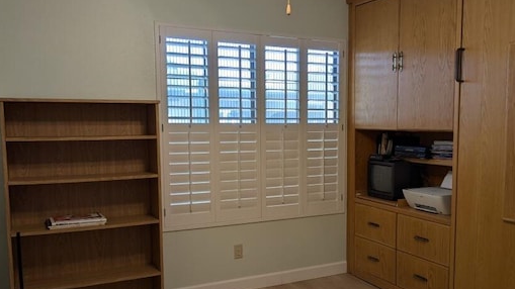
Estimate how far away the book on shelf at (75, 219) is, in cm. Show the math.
Opposite edges: (44, 223), (106, 218)
True size ≈ 39.8 cm
Size in the image = √((106 − 44)² + (223 − 218)²) = 62 px
Focal length ≈ 480 px
Depth = focal length × true size / size in the image = 480 × 39.8 / 62 = 308.1 cm
